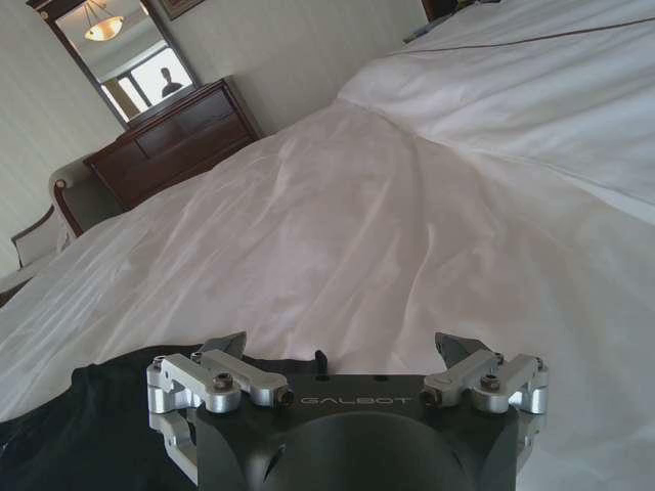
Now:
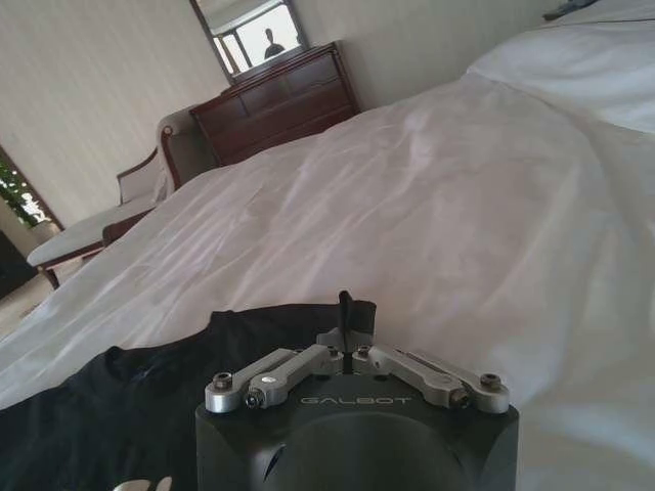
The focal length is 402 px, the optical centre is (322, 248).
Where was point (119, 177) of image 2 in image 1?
[14, 239]
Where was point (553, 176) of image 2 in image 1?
[373, 191]
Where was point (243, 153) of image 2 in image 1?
[148, 197]
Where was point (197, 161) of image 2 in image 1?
[100, 211]
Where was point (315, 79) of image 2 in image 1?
[210, 115]
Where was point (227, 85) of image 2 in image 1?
[122, 130]
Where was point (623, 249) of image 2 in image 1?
[405, 249]
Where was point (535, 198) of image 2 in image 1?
[357, 213]
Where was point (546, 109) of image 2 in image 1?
[383, 129]
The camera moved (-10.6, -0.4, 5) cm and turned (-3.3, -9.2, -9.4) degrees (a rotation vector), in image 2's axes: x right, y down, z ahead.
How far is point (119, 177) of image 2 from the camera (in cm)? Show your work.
Match in image 1: (14, 239)
Lens distortion: small
With the camera's turn undone = (14, 239) rotated by (3.3, 9.2, 9.4) degrees = (111, 177)
Parallax in x = 111 − 119 = -8 px, too small to triangulate
Estimated depth ≈ 371.1 cm
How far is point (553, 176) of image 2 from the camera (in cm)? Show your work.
Match in image 1: (373, 191)
Lens distortion: small
With the camera's turn undone = (373, 191) rotated by (3.3, 9.2, 9.4) degrees = (452, 180)
Parallax in x = 452 − 553 = -101 px
Pixels from centre = 452 − 322 = 130 px
Depth = (focal length × move right − pixels from centre × move ahead) ÷ parallax = (402 × (-10.6) − 130 × 5) ÷ (-101) = (-4261.2 − 650) ÷ (-101) = -4911.2 ÷ (-101) = 48.6 cm
